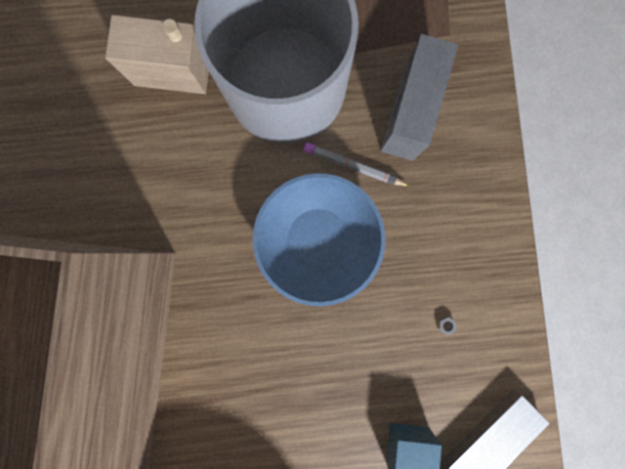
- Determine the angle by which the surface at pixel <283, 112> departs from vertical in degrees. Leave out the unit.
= 0
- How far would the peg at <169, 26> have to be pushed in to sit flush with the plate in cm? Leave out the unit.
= 1.2
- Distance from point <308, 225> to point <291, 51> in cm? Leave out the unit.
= 15.0
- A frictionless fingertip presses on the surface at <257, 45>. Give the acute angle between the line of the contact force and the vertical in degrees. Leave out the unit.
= 0
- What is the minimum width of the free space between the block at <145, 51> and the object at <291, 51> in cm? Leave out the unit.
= 1.5
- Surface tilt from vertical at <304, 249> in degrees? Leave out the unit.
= 90
